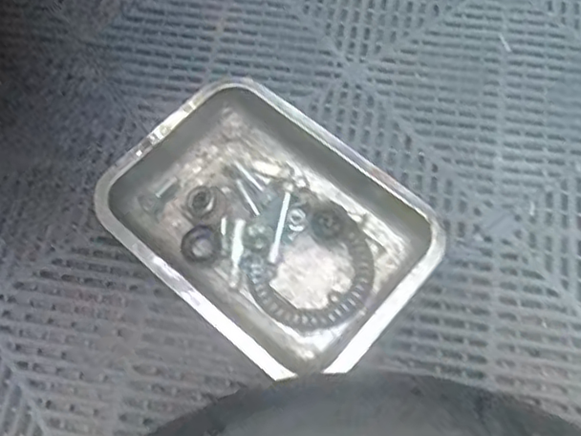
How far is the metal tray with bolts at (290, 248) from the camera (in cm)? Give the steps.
Endpoints: (156, 125), (386, 327)
Physical size ≈ 25.6 cm
Apparent size = √((386 - 156)² + (327 - 125)²) = 306 px
Focal length ≈ 660 px
Distance from the camera = focal length · physical size / apparent size = 660 · 25.6 / 306 = 55.2 cm
